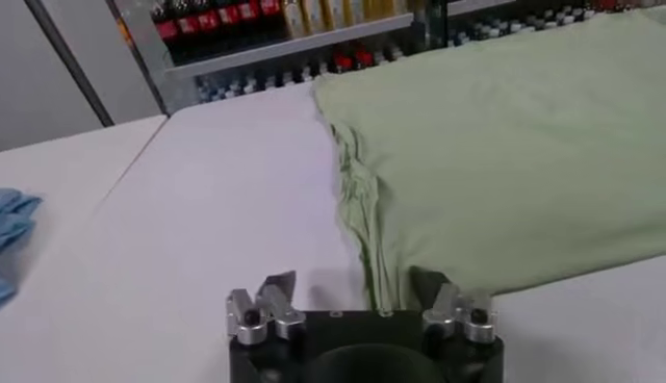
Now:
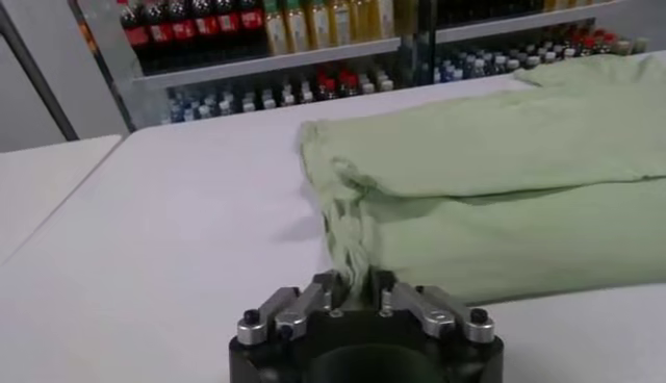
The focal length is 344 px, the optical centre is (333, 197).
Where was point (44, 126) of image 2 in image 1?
[85, 116]
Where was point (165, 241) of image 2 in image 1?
[212, 191]
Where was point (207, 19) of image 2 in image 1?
[229, 8]
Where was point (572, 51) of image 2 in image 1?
[592, 13]
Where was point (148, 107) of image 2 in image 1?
[179, 96]
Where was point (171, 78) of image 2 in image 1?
[198, 67]
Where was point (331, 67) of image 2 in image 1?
[348, 47]
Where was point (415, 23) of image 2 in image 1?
out of view
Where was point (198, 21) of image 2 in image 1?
[220, 11]
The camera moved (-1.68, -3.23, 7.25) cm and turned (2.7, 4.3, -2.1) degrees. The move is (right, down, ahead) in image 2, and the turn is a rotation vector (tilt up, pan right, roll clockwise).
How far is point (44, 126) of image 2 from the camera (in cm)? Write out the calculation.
In image 1: (85, 116)
Lens distortion: small
Corrected for the turn = (85, 116) rotated by (-2.7, -4.3, 2.1) degrees = (50, 119)
Disparity in y = 119 − 126 = -7 px, too small to triangulate
Estimated depth ≈ 169.9 cm
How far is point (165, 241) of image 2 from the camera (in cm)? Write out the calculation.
In image 1: (212, 191)
Lens distortion: small
Corrected for the turn = (212, 191) rotated by (-2.7, -4.3, 2.1) degrees = (182, 202)
Disparity in y = 202 − 241 = -39 px
Pixels from centre = 202 − 197 = 5 px
Depth = (focal length × move down − pixels from centre × move ahead) / disparity = (344 × (-3.23) − 5 × 7.25) / (-39) = (-1111.12 − 36.25) / (-39) = -1147.37 / (-39) = 29.4 cm
